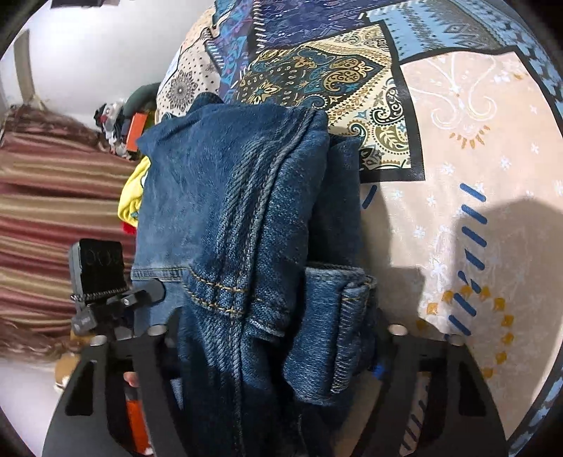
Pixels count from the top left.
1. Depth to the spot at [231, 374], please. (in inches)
2.5
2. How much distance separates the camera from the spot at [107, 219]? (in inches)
52.4
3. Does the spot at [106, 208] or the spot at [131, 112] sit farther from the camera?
spot at [106, 208]
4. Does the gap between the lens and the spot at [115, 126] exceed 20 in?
yes
